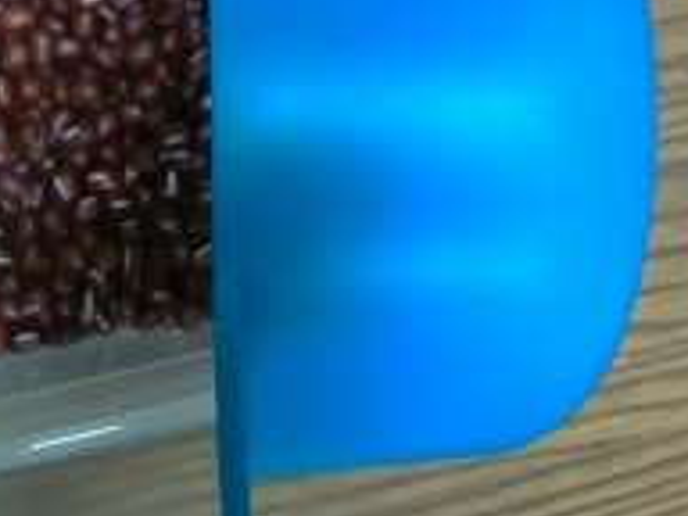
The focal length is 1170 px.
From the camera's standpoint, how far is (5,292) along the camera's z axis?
0.799 ft

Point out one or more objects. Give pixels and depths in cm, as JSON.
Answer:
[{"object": "scoop", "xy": [428, 152], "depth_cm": 12.0}]

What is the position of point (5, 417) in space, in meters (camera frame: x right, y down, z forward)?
(-0.074, 0.035, 0.250)

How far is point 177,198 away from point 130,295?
0.076ft

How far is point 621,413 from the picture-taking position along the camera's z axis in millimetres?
330

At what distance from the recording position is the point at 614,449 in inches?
12.99

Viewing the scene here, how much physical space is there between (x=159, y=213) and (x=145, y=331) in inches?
1.15

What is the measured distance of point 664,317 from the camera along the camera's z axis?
1.092ft

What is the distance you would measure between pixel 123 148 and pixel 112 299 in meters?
0.032

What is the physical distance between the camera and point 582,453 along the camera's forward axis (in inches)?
12.86

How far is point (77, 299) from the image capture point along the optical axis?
9.76 inches

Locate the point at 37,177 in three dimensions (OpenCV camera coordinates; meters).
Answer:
(-0.065, -0.017, 0.244)

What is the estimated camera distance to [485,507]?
317 millimetres

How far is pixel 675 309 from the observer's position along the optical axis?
1.096ft
